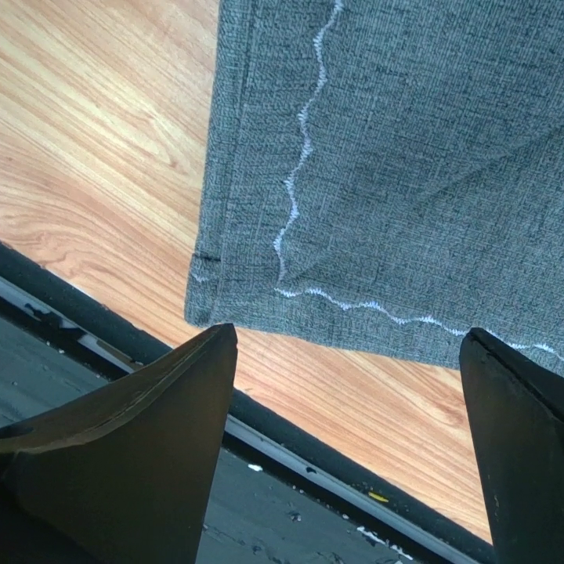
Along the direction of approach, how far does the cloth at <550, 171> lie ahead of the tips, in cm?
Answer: 5.3 centimeters
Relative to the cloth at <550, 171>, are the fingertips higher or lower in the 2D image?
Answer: lower
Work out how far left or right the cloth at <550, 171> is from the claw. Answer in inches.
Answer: right: 2.7 inches
